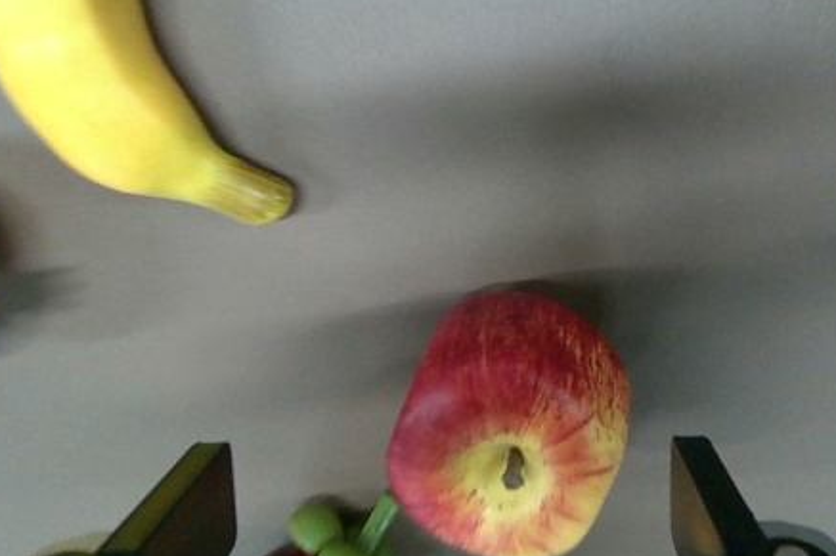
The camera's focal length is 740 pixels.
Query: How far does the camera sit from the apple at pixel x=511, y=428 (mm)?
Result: 193 mm
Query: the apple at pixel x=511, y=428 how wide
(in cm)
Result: 6.0 cm
